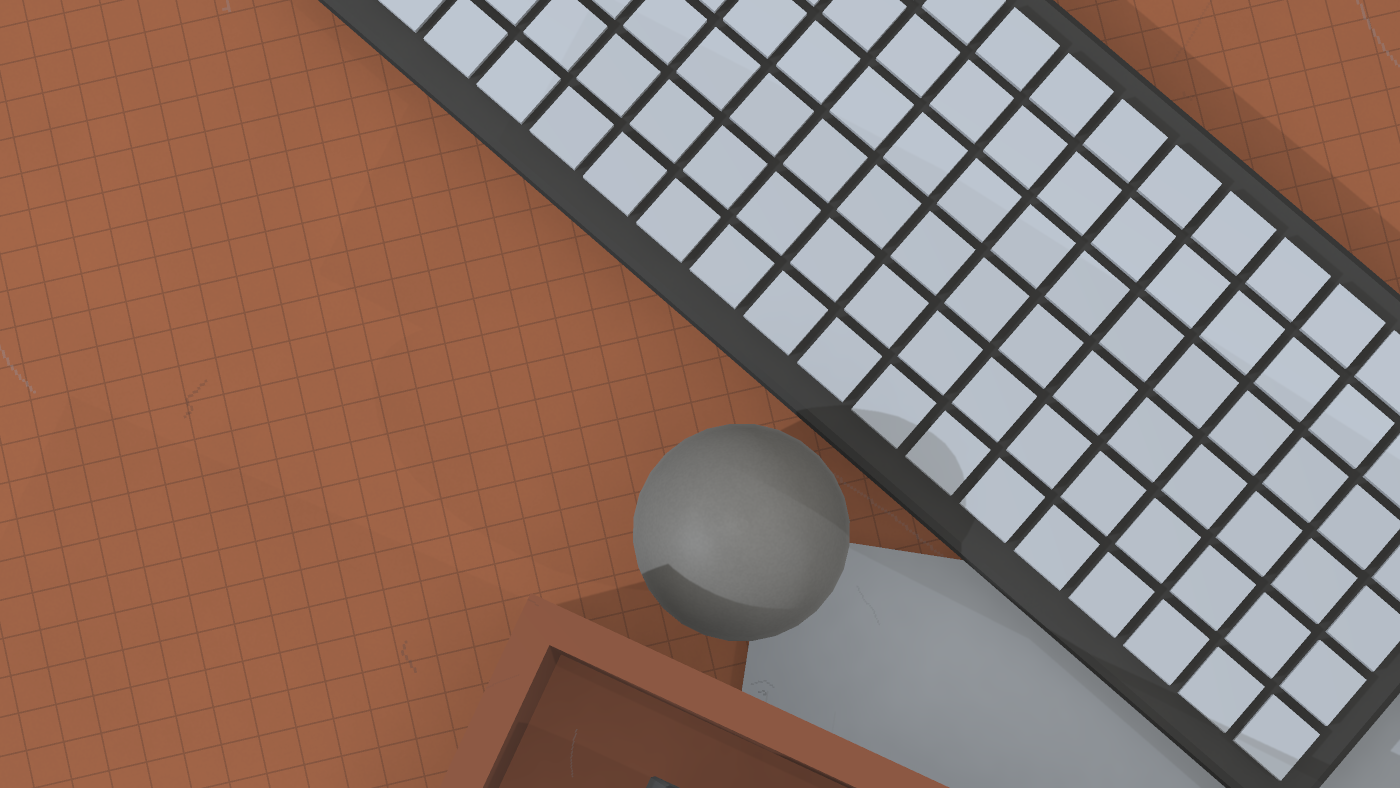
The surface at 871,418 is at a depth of 35.6 in.
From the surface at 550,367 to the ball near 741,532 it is 3.6 in.
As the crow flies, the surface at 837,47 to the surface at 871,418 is 4.0 in.
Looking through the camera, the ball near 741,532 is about 33.9 in away.
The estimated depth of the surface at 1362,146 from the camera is 36.7 in.
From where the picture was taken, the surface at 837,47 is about 36.0 in away.
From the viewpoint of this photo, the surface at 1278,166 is 36.7 in away.
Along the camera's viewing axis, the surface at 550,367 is 36.4 in out.
